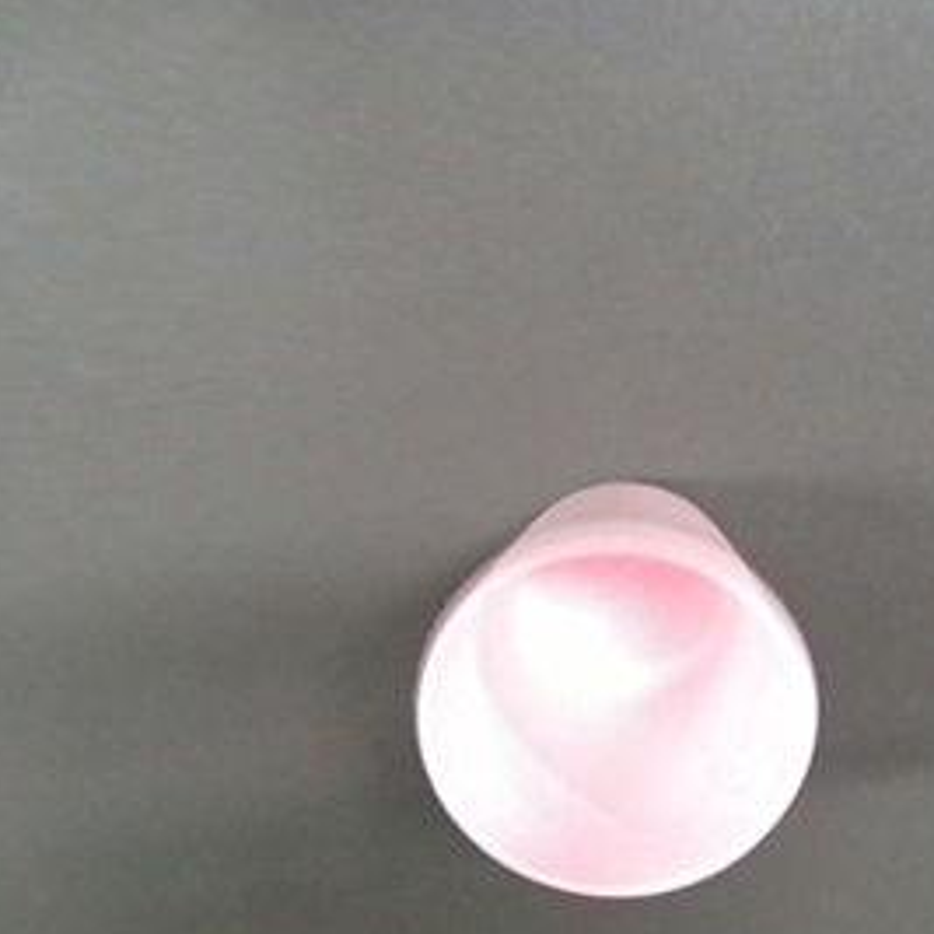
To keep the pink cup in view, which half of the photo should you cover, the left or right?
left

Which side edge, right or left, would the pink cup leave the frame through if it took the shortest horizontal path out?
right

